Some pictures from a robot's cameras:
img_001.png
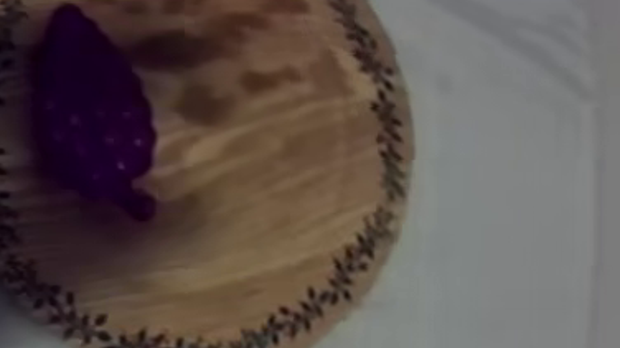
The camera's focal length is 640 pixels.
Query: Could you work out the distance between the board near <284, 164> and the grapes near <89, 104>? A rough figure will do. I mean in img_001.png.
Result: 5 inches
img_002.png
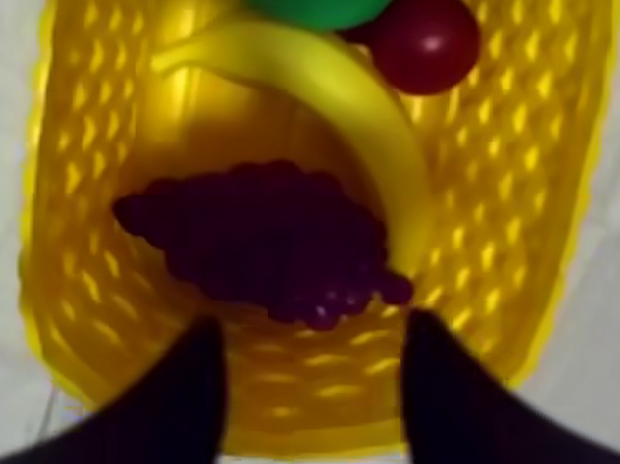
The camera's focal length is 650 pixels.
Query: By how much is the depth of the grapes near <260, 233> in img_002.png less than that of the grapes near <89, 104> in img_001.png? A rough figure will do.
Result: 3 inches
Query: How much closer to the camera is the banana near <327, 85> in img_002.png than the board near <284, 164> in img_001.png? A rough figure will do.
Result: 6 inches
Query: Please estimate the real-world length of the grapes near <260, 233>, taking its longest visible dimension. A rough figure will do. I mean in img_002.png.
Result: 5 inches
